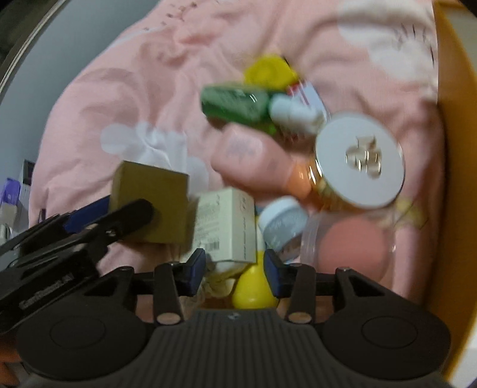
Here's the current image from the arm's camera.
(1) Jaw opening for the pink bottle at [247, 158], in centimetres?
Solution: Maybe 4.1 centimeters.
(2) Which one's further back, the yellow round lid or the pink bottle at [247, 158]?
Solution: Farther: the yellow round lid
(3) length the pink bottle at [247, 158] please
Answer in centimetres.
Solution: I'd say 7.7 centimeters.
